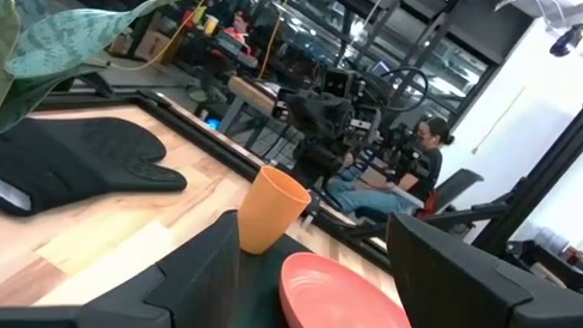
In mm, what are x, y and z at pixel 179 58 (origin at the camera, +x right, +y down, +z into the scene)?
(-1288, -1216, 4391)

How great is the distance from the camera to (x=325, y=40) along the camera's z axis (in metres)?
4.395

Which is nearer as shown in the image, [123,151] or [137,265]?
[137,265]

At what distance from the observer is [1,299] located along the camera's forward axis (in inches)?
10.17

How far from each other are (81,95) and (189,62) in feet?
12.842

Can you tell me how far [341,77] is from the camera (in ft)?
2.083

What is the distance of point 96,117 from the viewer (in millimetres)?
576

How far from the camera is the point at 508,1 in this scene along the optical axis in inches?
173.00

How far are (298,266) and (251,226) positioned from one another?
0.085 m

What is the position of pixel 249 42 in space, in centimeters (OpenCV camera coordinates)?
(-48.5, -137.2, 435.8)

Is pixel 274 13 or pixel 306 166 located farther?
pixel 274 13

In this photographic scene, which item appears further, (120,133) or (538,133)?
(538,133)

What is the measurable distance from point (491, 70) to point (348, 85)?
4547 millimetres

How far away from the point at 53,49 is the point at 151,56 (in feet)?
15.326

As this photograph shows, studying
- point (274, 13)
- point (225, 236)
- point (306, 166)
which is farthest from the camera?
point (274, 13)

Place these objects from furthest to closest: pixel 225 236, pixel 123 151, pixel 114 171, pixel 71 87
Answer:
1. pixel 71 87
2. pixel 123 151
3. pixel 114 171
4. pixel 225 236

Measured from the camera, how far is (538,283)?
2.67 inches

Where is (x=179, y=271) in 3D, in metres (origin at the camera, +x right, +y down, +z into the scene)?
(-0.021, 0.020, 0.070)

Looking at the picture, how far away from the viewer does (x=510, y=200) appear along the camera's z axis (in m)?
0.758

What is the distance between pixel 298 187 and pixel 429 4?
15.021ft

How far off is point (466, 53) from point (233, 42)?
2.651m

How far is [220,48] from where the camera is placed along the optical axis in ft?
13.599

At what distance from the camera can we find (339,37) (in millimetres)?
4407
